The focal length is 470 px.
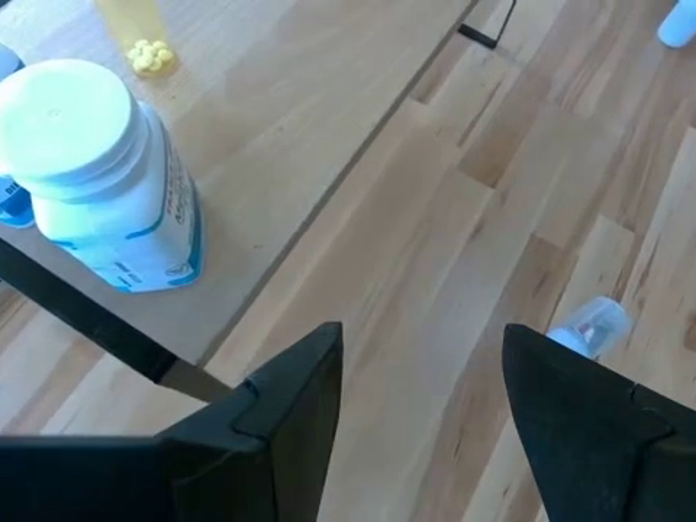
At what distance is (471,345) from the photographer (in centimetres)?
34.7

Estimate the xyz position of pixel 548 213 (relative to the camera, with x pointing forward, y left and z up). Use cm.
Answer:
(38.9, -17.2, 4.0)

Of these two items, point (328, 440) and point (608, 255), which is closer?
point (328, 440)

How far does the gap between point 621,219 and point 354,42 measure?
0.281 meters

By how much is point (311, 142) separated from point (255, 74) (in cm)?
5.0

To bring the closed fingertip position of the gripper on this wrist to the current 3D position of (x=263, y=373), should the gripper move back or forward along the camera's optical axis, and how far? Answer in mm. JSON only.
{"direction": "back", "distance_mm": 29}

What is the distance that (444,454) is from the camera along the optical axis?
319mm

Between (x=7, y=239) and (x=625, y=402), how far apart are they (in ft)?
0.761

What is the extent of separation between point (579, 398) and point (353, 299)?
0.953 feet

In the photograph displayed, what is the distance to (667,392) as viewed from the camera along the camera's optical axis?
1.099ft

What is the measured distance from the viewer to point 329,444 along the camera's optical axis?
9.3 cm

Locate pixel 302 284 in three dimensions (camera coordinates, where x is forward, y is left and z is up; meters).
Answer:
(0.362, 0.034, -0.018)

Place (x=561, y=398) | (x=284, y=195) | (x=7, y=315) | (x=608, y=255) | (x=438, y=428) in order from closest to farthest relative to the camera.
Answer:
(x=561, y=398)
(x=284, y=195)
(x=438, y=428)
(x=7, y=315)
(x=608, y=255)

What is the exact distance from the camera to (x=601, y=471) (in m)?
0.065

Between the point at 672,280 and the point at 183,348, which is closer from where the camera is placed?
the point at 183,348

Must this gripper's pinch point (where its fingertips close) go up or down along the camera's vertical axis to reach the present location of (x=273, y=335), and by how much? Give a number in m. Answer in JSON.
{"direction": "down", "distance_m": 0.034}

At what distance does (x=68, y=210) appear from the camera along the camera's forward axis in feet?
0.456

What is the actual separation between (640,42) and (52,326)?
23.42 inches

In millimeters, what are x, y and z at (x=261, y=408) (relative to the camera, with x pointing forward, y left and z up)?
(66, 12, -20)

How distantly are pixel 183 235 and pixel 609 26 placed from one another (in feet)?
1.666

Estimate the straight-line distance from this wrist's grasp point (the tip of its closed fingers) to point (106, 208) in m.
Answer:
0.100

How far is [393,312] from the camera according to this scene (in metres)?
0.356

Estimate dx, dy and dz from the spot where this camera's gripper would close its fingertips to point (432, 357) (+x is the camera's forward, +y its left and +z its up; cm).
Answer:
(23.6, -4.3, -5.1)

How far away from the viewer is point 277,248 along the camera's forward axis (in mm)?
212

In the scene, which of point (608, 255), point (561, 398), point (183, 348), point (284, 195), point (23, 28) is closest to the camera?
point (561, 398)

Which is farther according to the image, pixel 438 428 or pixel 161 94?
pixel 438 428

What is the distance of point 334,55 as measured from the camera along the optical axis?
0.833 ft
